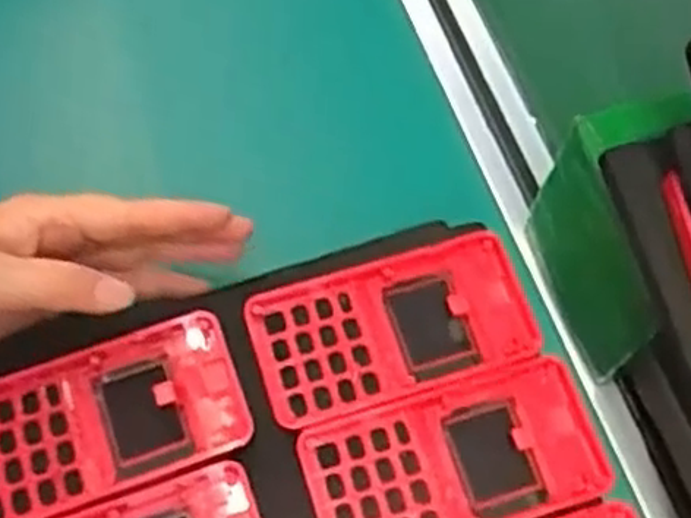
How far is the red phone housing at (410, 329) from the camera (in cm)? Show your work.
Opposite edges: (258, 366), (521, 285)
Real span ≈ 12.1 cm
Span in pixels = √((521 − 258)² + (366 − 285)²) = 275 px
Focal length ≈ 1000 px
Depth = focal length × real span / span in pixels = 1000 × 12.1 / 275 = 44.0 cm
